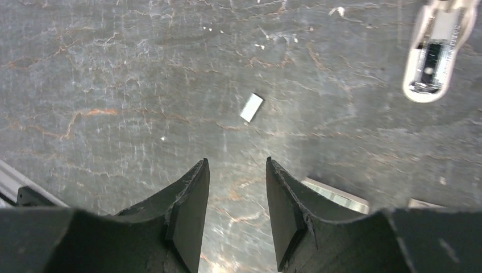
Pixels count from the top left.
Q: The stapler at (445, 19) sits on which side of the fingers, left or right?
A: right
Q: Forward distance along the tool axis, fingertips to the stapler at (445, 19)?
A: 8 cm
